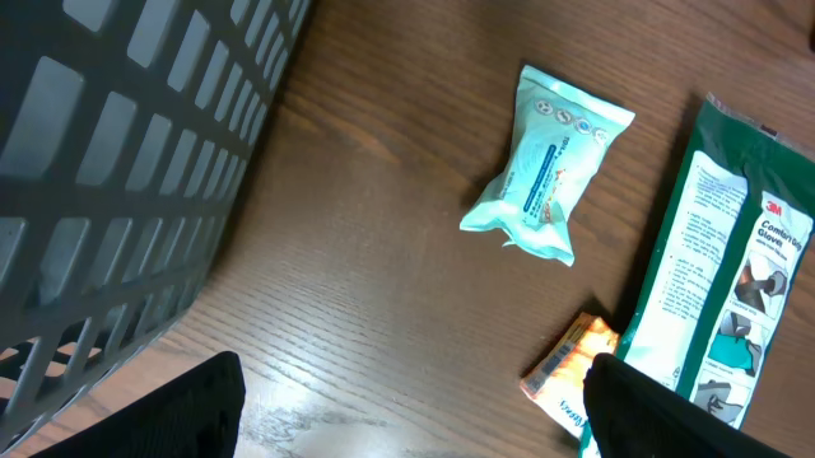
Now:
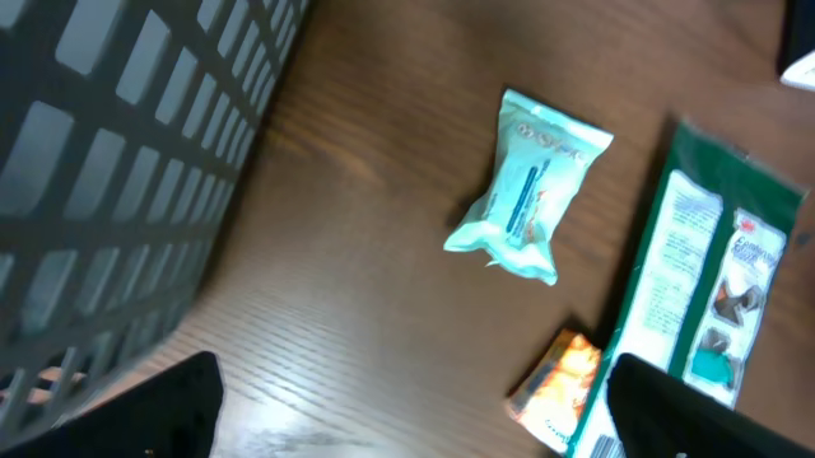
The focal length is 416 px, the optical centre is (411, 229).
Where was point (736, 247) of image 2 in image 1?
[761, 231]
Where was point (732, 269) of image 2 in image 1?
[756, 253]
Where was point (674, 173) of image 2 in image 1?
[697, 153]
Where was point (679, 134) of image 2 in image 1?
[703, 112]
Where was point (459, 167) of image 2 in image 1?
[474, 145]
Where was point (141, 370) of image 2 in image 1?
[157, 348]
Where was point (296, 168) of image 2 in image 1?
[308, 146]
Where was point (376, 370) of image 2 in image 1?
[389, 351]
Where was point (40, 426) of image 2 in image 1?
[58, 397]
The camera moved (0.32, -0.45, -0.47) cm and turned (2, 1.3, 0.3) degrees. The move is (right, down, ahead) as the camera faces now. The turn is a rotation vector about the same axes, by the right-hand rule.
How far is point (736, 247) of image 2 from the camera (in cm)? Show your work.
Same point in image 1: (761, 231)
Lens distortion: small
Corrected for the turn = (761, 231) rotated by (-2, -1.3, -0.3) degrees = (745, 244)
Disparity in x = 745 - 736 = 9 px, too small to triangulate
Depth by eye ~ 31.4 cm
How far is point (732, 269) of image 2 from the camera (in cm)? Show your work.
Same point in image 1: (756, 253)
Lens distortion: small
Corrected for the turn = (756, 253) rotated by (-2, -1.3, -0.3) degrees = (741, 265)
Disparity in x = 741 - 732 = 9 px, too small to triangulate
Depth by eye ~ 31.3 cm
